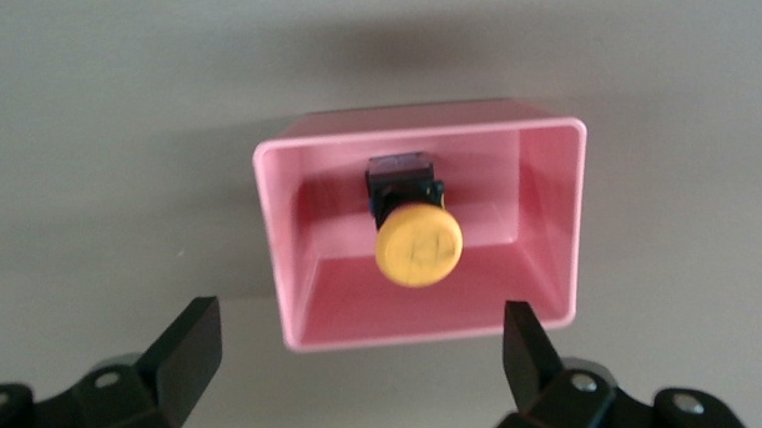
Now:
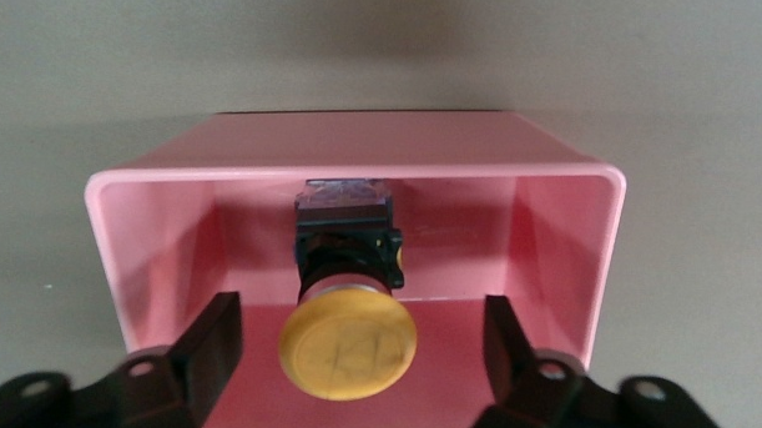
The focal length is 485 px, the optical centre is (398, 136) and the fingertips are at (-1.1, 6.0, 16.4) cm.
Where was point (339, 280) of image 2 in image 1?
[409, 204]
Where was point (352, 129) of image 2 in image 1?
[403, 115]
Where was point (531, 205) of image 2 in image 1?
[531, 166]
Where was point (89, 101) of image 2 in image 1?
[214, 111]
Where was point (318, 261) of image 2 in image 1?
[390, 202]
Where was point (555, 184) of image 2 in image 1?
[544, 143]
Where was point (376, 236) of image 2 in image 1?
[426, 186]
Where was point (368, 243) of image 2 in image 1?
[422, 190]
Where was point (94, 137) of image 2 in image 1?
[216, 138]
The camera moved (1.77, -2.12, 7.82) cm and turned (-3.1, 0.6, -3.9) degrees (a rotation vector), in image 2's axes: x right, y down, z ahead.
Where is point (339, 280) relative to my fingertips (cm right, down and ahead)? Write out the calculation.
Same point in image 1: (409, 204)
Lens distortion: small
Without the rotation = (409, 204) rotated by (3.1, -0.6, 3.9) degrees = (400, 178)
Parallax in y = 178 − 280 = -102 px
Pixels from centre = 178 − 136 = 42 px
Depth = (focal length × move down − pixels from centre × move ahead) ÷ parallax = (485 × (-2.12) − 42 × 7.82) ÷ (-102) = (-1028.2 − 328.44) ÷ (-102) = -1356.64 ÷ (-102) = 13.3 cm
Right of the camera = (x − centre x) × depth ÷ focal length = (339 − 398) × 13.3 ÷ 485 = -1.6 cm
Down from the camera = (y − centre y) × depth ÷ focal length = (280 − 136) × 13.3 ÷ 485 = 3.9 cm
Offset = (right, down, depth) − fingertips = (-1.6, 3.9, 13.3) − (-1.1, 6.0, 16.4) = (-0.5, -2.1, -3.1) cm
Between the fingers? no
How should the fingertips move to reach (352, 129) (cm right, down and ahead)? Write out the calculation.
Same point in image 1: (403, 115)
Lens distortion: small
Without the rotation = (403, 115) rotated by (3.1, -0.6, 3.9) degrees = (400, 89)
Parallax in x = 400 − 352 = 48 px
Pixels from centre = 400 − 398 = 2 px
Depth = (focal length × move right − pixels from centre × move ahead) ÷ parallax = (485 × 1.77 − 2 × 7.82) ÷ 48 = (858.45 − 15.64) ÷ 48 = 842.81 ÷ 48 = 17.6 cm
Right of the camera = (x − centre x) × depth ÷ focal length = (352 − 398) × 17.6 ÷ 485 = -1.7 cm
Down from the camera = (y − centre y) × depth ÷ focal length = (129 − 136) × 17.6 ÷ 485 = -0.3 cm
Offset = (right, down, depth) − fingertips = (-1.7, -0.3, 17.6) − (-1.1, 6.0, 16.4) = (-0.6, -6.3, 1.2) cm
Between the fingers? no
